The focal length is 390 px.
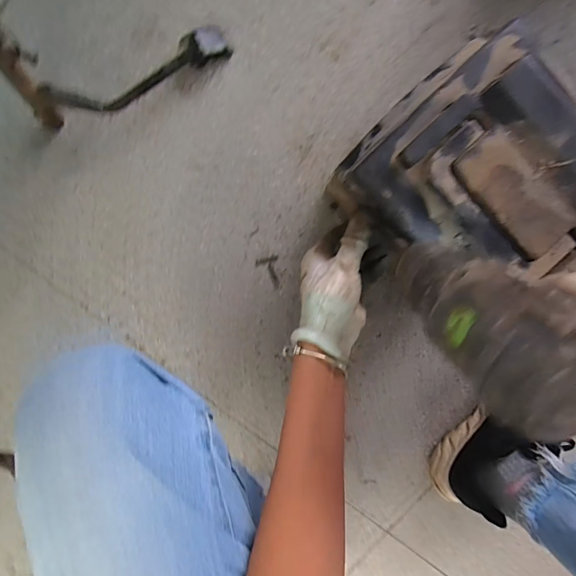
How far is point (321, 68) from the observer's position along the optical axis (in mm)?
434

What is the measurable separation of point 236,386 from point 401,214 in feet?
0.999

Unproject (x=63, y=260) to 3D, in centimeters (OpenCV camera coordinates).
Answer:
(-25.9, -3.2, 44.7)

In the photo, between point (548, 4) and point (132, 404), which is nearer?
point (132, 404)

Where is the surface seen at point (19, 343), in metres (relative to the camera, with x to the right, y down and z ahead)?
(-0.311, 0.064, 0.450)

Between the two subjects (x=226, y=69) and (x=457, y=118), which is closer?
(x=457, y=118)

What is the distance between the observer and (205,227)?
1.490ft

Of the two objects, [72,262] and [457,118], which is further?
[72,262]

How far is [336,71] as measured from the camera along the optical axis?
43.5 centimetres

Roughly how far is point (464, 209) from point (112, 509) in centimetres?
30.4

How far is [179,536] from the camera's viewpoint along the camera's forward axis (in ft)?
0.822

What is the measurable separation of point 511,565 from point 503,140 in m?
0.564

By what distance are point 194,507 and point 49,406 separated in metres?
0.114

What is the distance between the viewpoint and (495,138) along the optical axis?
269 millimetres

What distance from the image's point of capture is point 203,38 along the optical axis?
41.4 cm

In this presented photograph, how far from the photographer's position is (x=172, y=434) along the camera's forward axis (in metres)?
0.267

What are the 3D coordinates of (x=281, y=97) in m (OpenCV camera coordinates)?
(-0.007, -0.214, 0.439)

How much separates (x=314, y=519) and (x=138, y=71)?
463 millimetres

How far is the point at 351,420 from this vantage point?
0.496 m

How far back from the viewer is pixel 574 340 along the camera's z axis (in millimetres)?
143

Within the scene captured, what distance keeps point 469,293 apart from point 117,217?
0.392 meters
